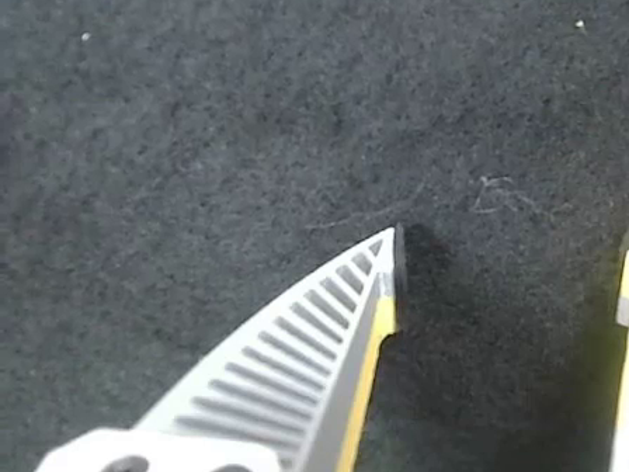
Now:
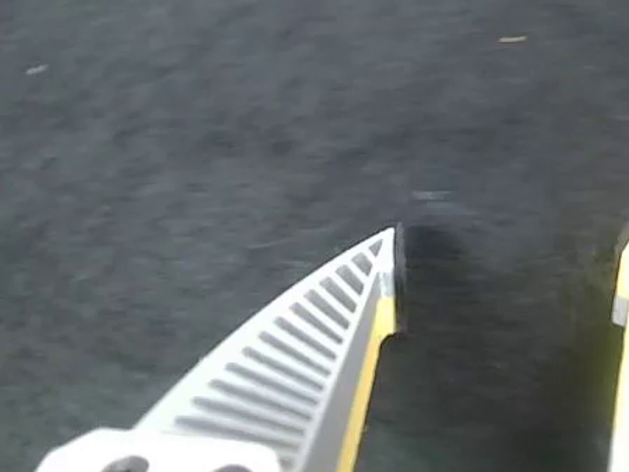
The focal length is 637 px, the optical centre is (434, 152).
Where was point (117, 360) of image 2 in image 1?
[161, 337]
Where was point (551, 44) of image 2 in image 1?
[619, 29]
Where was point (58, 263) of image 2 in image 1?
[103, 237]
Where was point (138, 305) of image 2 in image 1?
[185, 282]
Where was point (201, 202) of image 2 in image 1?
[253, 180]
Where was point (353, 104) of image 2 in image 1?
[413, 84]
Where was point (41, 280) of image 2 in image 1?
[85, 254]
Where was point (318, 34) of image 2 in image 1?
[379, 11]
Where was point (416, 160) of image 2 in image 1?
[475, 143]
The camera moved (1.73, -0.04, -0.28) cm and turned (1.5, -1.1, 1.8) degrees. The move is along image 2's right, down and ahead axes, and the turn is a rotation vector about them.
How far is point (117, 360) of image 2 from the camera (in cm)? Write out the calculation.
Same point in image 1: (161, 337)
Lens distortion: small
Without the rotation = (161, 337) rotated by (-1.5, 1.1, -1.8) degrees = (179, 362)
Shift in x = 179 − 117 = 62 px
Pixels from centre = 179 − 434 = -255 px
Depth = (focal length × move right − pixels from centre × move ahead) ÷ shift = (637 × 1.73 − (-255) × (-0.28)) ÷ 62 = (1102.01 − 71.4) ÷ 62 = 1030.61 ÷ 62 = 16.6 cm
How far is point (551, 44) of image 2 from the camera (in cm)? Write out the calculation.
Same point in image 1: (619, 29)
Lens distortion: small
Without the rotation = (619, 29) rotated by (-1.5, 1.1, -1.8) degrees = (628, 40)
Shift in x = 628 − 551 = 77 px
Pixels from centre = 628 − 434 = 194 px
Depth = (focal length × move right − pixels from centre × move ahead) ÷ shift = (637 × 1.73 − 194 × (-0.28)) ÷ 77 = (1102.01 − (-54.32)) ÷ 77 = 1156.33 ÷ 77 = 15.0 cm
